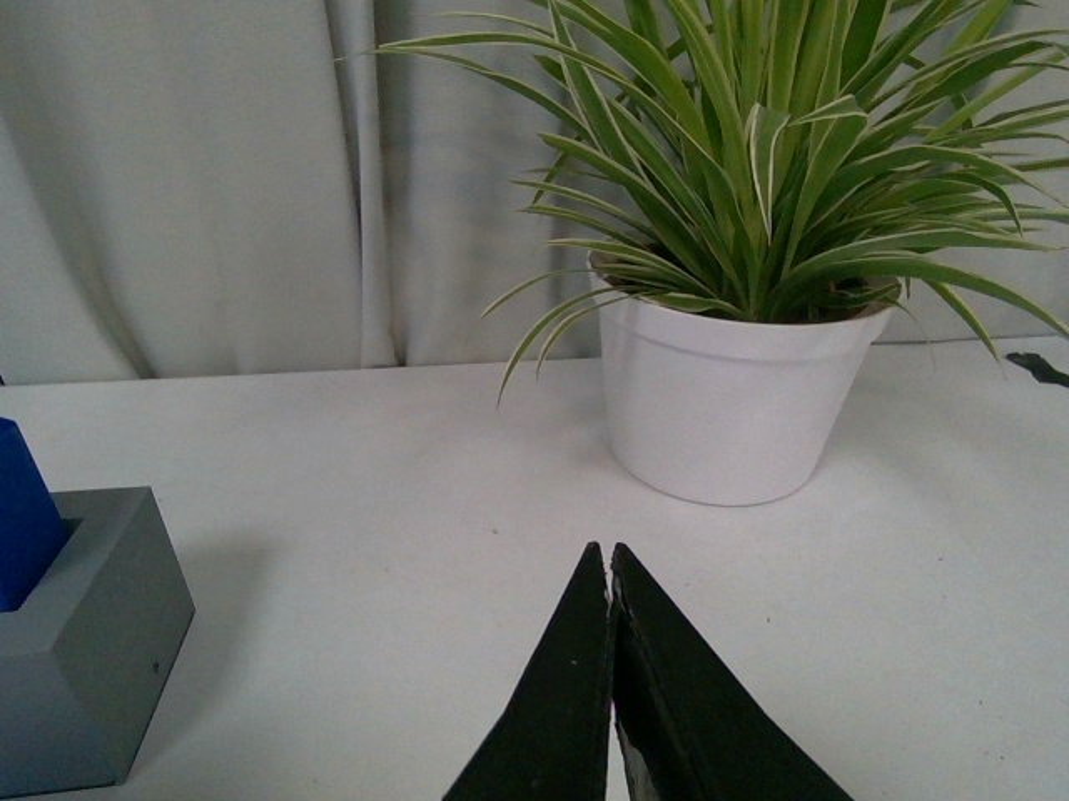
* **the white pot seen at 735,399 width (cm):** 13.9
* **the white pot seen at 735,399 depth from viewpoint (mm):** 348
